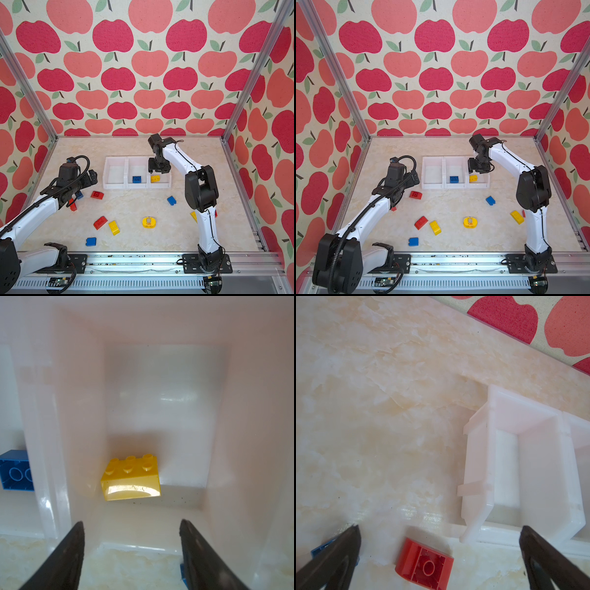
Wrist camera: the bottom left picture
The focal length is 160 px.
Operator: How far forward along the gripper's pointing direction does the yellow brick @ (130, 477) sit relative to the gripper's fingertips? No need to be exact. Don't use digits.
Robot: four centimetres
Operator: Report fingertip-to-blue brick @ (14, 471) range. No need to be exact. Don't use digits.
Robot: thirteen centimetres
